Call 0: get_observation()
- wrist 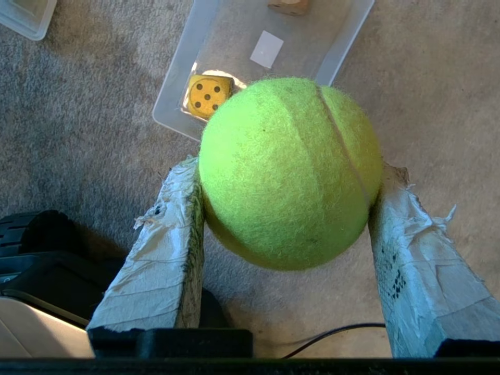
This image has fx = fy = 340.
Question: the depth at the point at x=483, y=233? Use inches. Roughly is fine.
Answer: 21 inches

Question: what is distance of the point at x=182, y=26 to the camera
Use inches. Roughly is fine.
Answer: 17 inches

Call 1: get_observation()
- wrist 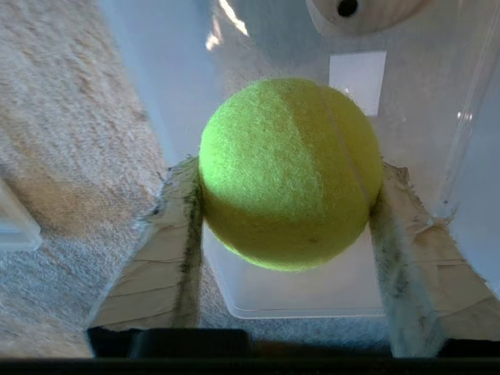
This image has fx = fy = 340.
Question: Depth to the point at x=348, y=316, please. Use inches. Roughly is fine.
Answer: 15 inches

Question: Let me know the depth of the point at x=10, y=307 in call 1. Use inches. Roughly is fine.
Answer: 17 inches

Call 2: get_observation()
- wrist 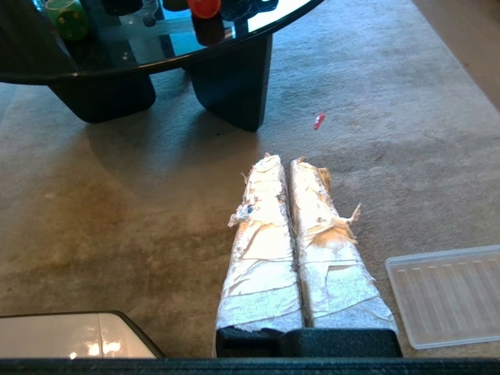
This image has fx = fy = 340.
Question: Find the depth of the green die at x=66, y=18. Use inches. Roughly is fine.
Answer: 20 inches

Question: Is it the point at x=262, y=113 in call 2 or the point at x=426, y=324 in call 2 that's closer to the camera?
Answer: The point at x=426, y=324 in call 2

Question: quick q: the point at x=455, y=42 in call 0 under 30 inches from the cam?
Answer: Yes

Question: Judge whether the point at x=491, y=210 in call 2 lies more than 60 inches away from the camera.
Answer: No

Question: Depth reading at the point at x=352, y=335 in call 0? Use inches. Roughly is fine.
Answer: 23 inches

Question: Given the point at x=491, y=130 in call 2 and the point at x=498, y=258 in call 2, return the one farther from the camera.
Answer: The point at x=491, y=130 in call 2

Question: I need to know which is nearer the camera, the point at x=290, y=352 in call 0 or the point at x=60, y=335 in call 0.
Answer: The point at x=60, y=335 in call 0

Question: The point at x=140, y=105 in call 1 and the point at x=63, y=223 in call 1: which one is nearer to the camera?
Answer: The point at x=140, y=105 in call 1

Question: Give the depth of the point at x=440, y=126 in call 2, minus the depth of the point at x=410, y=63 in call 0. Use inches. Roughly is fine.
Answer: 19 inches

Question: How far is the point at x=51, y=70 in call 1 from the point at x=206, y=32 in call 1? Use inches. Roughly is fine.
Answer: 4 inches

